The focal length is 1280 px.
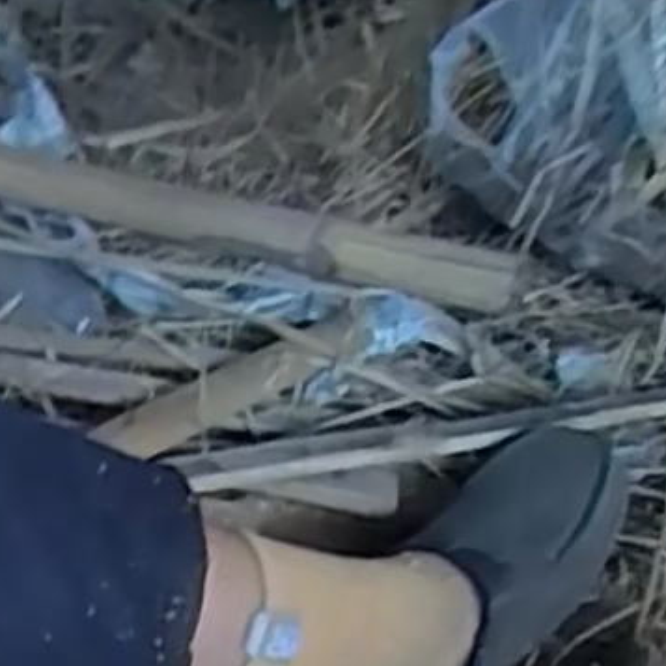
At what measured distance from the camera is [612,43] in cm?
85.3

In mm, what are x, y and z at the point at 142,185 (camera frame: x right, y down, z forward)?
(-144, -111, 967)

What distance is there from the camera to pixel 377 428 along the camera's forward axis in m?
0.768

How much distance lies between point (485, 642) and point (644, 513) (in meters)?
0.202

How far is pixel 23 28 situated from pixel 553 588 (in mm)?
795

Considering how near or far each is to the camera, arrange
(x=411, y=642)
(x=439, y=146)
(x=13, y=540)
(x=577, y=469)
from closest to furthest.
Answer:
1. (x=13, y=540)
2. (x=411, y=642)
3. (x=577, y=469)
4. (x=439, y=146)

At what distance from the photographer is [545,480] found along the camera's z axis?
0.731m

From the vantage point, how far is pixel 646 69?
0.861 m

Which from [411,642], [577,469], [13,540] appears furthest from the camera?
[577,469]

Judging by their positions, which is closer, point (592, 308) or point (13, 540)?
point (13, 540)

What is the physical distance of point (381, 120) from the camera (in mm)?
977

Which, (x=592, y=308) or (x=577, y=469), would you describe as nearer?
(x=577, y=469)

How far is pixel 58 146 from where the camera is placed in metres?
1.021

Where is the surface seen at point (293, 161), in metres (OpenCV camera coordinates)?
(-0.032, -0.133, 1.012)

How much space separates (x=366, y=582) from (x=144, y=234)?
1.344 feet

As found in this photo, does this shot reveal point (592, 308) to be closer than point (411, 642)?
No

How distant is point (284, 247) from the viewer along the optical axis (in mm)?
920

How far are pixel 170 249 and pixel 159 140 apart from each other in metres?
0.145

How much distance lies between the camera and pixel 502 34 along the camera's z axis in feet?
3.013

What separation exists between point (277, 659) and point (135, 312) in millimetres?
382

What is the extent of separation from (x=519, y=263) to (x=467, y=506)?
9.73 inches

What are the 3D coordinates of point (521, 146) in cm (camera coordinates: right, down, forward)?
(12.8, -12.9, 92.9)

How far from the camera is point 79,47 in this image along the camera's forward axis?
119.7cm
